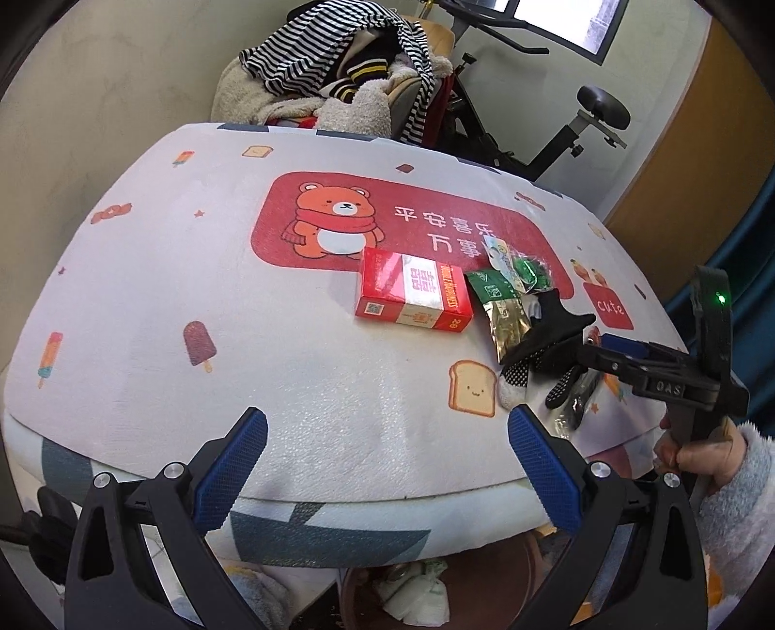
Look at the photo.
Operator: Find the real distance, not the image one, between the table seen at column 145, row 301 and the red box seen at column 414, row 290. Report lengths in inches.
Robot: 8.7 inches
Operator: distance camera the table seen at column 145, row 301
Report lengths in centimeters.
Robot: 18.5 centimeters
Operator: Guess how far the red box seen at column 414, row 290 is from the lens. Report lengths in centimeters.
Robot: 22.2 centimeters
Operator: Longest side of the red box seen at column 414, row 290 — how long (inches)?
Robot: 3.5 inches
